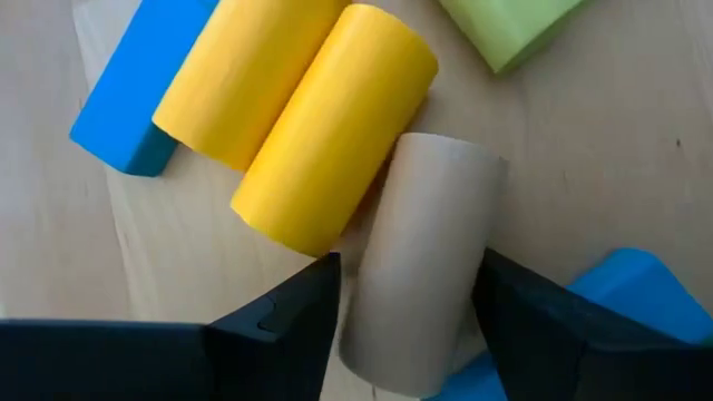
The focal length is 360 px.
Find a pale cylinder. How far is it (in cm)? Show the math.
Location: (437, 211)
Edges: (366, 250), (475, 279)
Apparent size = √((475 - 366)² + (279 - 250)²) = 113 px
Real size ≈ 2.6 cm
Distance from the camera = focal length · real size / apparent size = 360 · 2.6 / 113 = 8.3 cm
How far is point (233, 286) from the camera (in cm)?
11.8
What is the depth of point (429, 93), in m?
0.111
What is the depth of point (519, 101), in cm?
10.8
